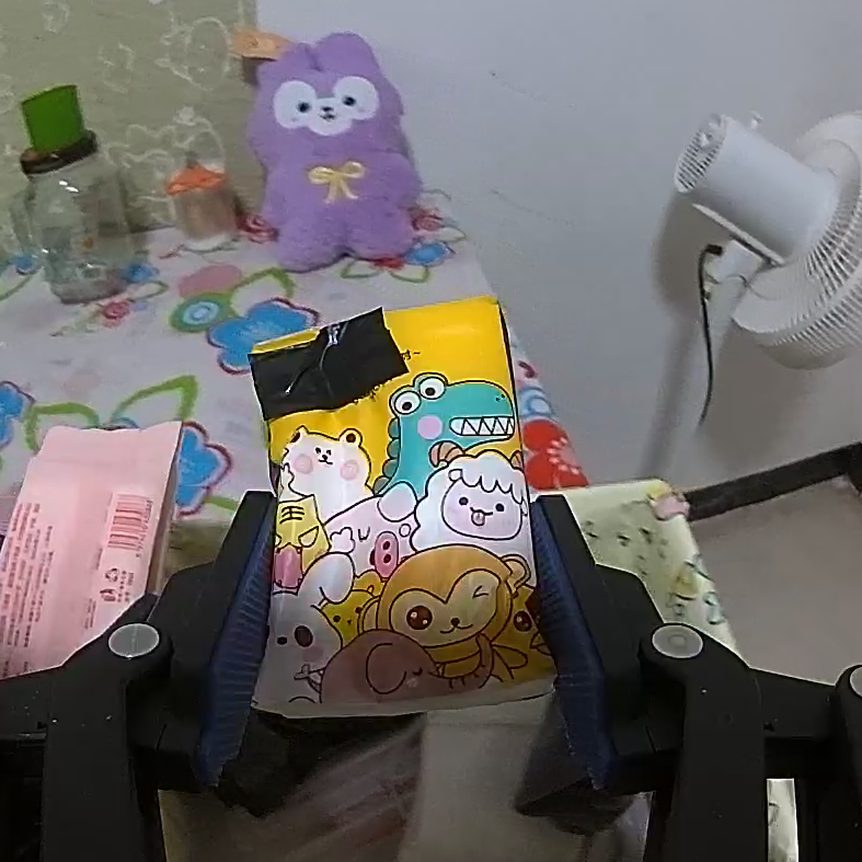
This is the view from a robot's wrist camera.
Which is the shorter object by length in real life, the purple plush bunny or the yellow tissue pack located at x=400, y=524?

the yellow tissue pack

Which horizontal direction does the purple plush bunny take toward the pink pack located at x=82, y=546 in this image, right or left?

left

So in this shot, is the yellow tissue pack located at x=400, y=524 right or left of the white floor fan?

left

